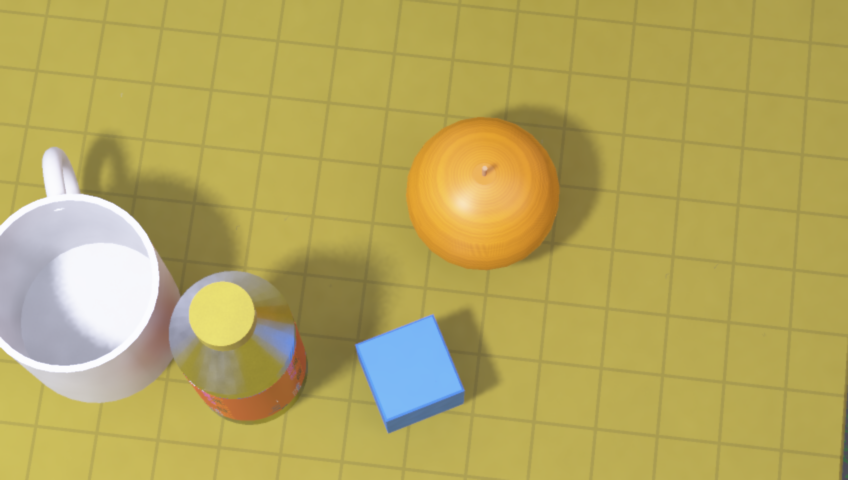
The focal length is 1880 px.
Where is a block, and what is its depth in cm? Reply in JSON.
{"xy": [410, 373], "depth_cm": 94.7}
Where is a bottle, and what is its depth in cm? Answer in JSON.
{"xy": [239, 347], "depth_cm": 87.0}
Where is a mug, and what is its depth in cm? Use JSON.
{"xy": [83, 293], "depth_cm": 99.8}
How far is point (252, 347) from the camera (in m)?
0.874
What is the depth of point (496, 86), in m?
1.029
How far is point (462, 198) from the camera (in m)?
0.940
